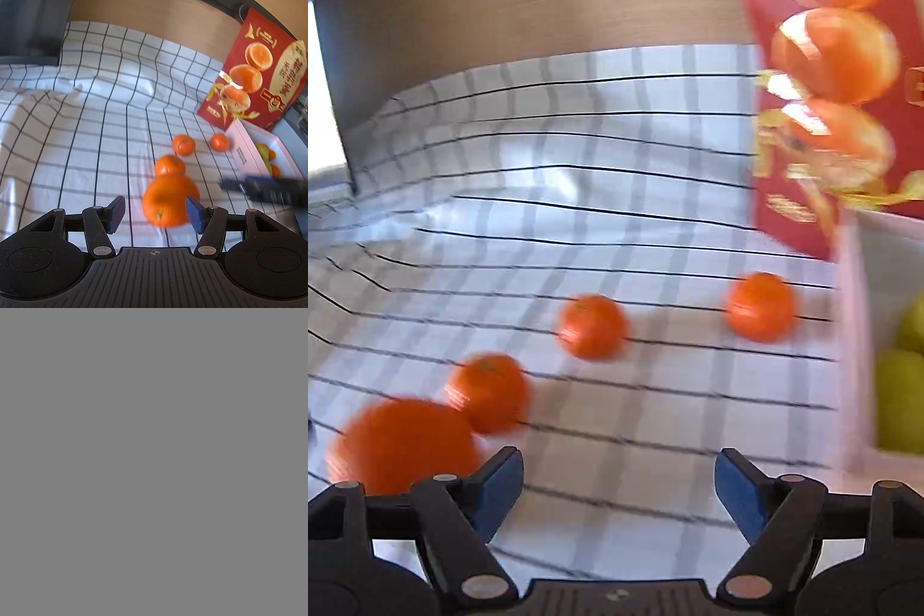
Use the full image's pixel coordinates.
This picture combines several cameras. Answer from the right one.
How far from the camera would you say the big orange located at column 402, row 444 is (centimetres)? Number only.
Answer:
18.3
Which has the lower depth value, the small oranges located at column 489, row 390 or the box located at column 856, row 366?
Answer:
box
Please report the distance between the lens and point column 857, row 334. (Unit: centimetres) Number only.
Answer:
18.6
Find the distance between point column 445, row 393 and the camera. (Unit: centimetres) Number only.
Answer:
28.1
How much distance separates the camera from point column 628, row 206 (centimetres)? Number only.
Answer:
39.0
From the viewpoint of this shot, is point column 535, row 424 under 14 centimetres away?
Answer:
no
